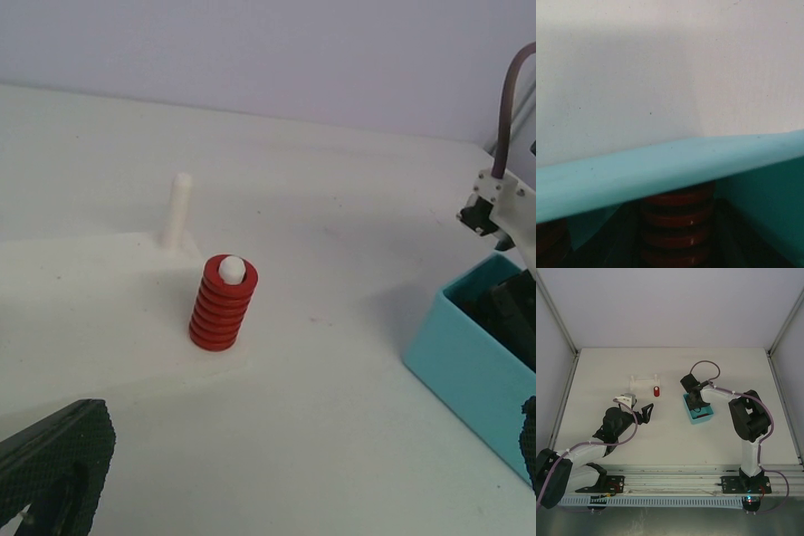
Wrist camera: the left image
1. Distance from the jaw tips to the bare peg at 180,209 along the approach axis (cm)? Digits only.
20.6
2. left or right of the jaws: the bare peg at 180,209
left
